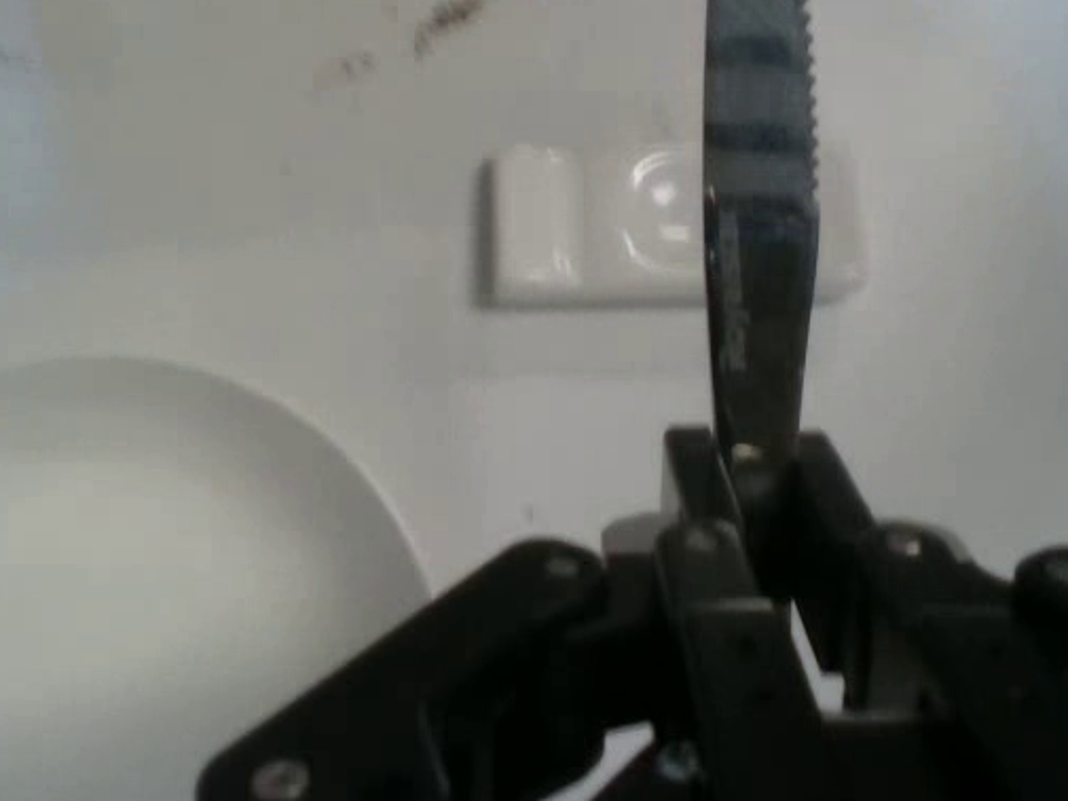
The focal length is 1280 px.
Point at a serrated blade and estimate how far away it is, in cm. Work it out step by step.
Location: (758, 49)
Edge pixels: (705, 124), (813, 124)
Size in the image = 813 − 705 = 108 px
Actual size ≈ 1.4 cm
Depth = focal length × actual size / size in the image = 1280 × 1.4 / 108 = 16.6 cm
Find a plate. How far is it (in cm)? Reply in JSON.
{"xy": [104, 559], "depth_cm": 34.0}
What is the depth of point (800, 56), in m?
0.17
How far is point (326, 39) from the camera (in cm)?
36.7
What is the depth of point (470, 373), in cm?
35.8
